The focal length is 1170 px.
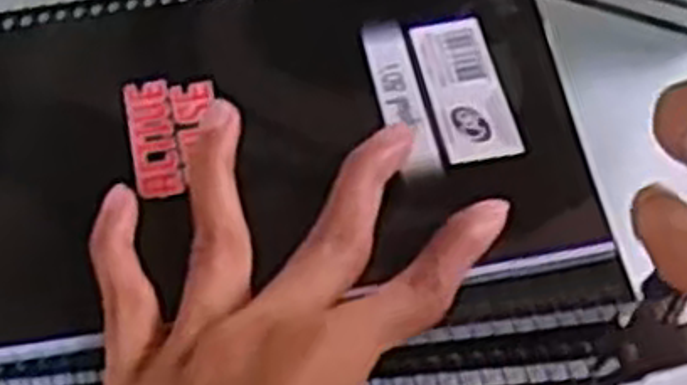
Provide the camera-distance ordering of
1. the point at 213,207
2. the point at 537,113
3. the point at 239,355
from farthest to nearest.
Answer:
the point at 537,113 > the point at 213,207 > the point at 239,355

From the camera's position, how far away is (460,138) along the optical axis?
1.241ft

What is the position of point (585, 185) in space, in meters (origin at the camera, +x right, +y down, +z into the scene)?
(0.076, -0.002, 0.369)

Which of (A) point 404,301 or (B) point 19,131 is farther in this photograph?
(B) point 19,131

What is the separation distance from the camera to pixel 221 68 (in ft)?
1.311

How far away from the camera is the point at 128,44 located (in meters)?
0.411

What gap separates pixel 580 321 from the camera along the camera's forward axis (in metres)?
0.335

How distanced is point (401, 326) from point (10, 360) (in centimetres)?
11.3

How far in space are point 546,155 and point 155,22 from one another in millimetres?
147

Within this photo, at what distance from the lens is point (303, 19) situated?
413 mm

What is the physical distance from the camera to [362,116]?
387mm

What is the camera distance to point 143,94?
15.66 inches

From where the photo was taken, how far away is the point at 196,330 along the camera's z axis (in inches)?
12.37

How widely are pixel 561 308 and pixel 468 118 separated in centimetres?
7.7

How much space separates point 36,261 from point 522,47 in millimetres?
177

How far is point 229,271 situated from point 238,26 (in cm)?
11.6

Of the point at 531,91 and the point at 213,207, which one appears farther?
the point at 531,91

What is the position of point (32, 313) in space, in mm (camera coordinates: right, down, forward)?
(-91, 35, 346)

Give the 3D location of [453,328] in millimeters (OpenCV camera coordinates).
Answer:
(31, 39, 333)

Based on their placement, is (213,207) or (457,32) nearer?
(213,207)

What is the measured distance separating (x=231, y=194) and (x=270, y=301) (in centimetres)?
4.7

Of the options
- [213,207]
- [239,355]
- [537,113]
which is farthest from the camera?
[537,113]

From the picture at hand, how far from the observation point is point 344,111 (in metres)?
0.387
